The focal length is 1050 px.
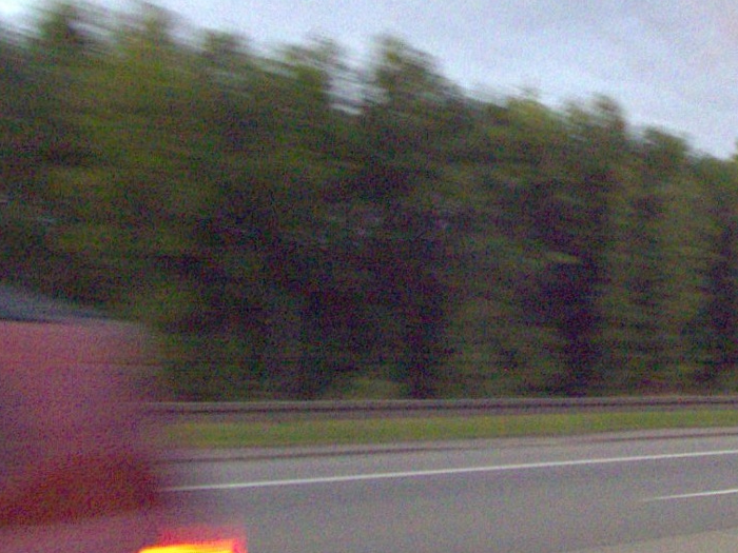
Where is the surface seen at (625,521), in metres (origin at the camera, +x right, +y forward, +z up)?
(2.44, 9.61, -2.25)

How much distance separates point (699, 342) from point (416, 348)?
54.6 feet

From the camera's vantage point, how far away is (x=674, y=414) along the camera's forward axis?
2606cm

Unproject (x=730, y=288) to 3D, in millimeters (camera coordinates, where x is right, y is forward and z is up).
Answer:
(23395, 65327, -560)

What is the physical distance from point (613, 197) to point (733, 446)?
35744 mm

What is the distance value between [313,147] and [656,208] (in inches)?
918

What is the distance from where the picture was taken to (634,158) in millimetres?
49737

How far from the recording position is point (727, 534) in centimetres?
864

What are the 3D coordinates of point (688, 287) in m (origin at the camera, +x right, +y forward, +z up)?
(16.88, 53.59, -0.43)

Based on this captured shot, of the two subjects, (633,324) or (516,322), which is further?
(633,324)

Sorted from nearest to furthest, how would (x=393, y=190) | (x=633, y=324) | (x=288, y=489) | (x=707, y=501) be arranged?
(x=707, y=501) → (x=288, y=489) → (x=633, y=324) → (x=393, y=190)

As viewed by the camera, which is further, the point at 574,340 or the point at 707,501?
the point at 574,340

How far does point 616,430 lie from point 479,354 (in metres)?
21.2

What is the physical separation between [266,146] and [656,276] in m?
23.9

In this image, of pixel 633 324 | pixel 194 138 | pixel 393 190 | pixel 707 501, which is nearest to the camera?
pixel 707 501

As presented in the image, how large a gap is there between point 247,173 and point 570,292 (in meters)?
31.4

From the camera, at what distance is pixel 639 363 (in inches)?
1899

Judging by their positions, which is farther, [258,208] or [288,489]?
[258,208]

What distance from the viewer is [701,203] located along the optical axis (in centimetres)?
5522

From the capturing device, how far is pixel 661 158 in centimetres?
6195

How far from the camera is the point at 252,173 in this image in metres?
38.1

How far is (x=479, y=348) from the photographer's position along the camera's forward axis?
43.0 metres

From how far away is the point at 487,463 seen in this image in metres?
15.4
